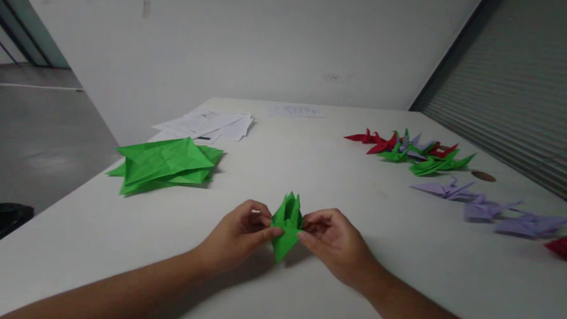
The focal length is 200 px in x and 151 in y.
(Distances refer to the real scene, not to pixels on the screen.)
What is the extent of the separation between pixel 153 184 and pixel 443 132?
1093 millimetres

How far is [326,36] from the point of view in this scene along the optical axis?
1.00 meters

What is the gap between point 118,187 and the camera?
42.3 cm

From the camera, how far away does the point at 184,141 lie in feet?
1.89

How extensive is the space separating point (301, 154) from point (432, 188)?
345mm

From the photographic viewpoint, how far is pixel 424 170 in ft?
1.89

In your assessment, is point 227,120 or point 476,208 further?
point 227,120

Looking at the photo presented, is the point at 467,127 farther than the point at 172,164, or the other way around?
the point at 467,127

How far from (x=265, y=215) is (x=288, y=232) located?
0.151 feet

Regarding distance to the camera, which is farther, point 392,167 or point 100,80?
point 100,80

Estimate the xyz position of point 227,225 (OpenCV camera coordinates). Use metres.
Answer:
(-0.081, 0.123, 0.286)

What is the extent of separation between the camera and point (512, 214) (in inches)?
17.87

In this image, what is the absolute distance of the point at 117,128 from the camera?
123.8 centimetres

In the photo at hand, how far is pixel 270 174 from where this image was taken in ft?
1.73

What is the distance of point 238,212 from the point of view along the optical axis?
11.64 inches

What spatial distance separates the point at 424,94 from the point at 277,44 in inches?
33.44

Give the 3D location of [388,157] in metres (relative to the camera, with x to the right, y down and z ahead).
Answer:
(0.315, -0.011, 0.633)

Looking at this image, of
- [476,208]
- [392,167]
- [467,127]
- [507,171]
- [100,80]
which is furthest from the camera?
[100,80]

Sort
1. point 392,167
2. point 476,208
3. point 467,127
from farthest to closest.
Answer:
point 467,127 > point 392,167 > point 476,208

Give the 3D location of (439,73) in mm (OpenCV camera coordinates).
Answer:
(759, -559, 1023)

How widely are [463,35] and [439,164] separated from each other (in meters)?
0.88

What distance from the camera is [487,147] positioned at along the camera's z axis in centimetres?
78.4

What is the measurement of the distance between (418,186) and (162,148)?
2.266ft
